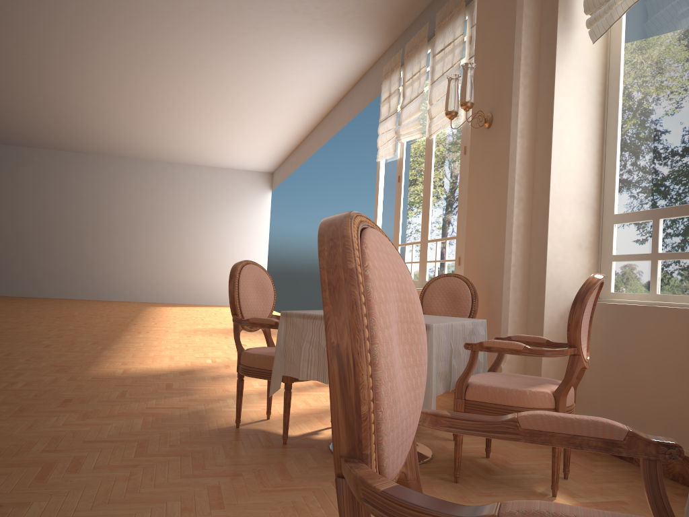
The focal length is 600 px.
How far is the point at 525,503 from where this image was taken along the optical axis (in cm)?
58

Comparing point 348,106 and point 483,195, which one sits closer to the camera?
point 483,195

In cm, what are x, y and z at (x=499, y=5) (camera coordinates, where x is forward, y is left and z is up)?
(390, -101, 170)

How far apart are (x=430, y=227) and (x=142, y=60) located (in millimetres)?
5585

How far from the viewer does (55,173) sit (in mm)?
16156

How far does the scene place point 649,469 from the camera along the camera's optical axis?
3.13 ft

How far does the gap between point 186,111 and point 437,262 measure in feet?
25.0

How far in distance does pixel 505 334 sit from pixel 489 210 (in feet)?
2.66

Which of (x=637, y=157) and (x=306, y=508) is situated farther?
(x=637, y=157)

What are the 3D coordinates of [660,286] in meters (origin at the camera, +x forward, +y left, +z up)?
(3.11, -1.65, -0.11)

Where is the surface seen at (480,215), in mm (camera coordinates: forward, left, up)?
(3982, -905, 338)

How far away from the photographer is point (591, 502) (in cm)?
241

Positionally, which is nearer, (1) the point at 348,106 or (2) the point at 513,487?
(2) the point at 513,487

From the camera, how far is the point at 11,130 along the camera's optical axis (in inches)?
557

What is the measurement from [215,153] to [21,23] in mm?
7581

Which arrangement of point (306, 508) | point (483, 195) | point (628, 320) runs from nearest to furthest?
point (306, 508), point (628, 320), point (483, 195)

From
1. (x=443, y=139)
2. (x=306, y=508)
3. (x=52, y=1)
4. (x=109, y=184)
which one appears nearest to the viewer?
(x=306, y=508)

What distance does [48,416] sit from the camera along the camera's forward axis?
10.8 feet

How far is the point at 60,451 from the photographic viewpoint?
269cm

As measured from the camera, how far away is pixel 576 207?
11.6 ft

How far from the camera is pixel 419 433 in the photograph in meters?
3.40

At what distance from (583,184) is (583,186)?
0.5 inches

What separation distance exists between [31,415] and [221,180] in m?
14.5
